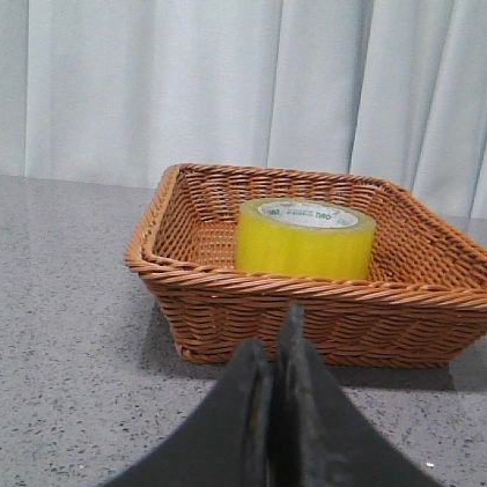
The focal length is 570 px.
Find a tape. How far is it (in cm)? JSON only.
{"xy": [286, 236], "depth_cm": 40.9}
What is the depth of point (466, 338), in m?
0.337
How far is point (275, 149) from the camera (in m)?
0.761
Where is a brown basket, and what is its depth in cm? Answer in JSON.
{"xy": [437, 292], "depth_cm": 30.6}
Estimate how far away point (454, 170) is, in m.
0.808
